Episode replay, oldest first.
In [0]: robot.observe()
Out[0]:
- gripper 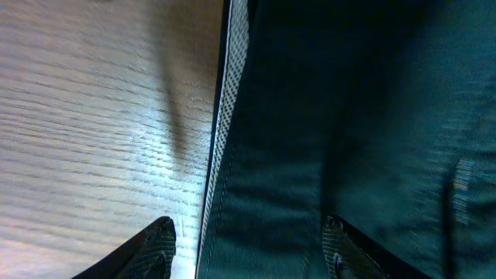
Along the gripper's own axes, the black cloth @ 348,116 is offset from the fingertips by 46 mm right, 32 mm up and 36 mm forward.
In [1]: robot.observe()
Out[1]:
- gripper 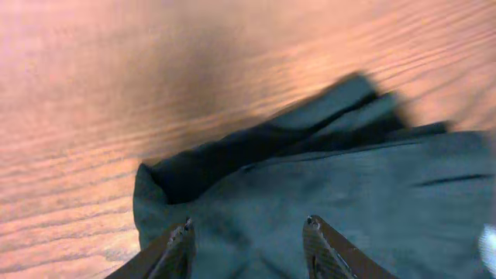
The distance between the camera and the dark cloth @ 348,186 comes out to 175 mm.
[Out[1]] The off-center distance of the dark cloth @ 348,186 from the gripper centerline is 70 mm right.
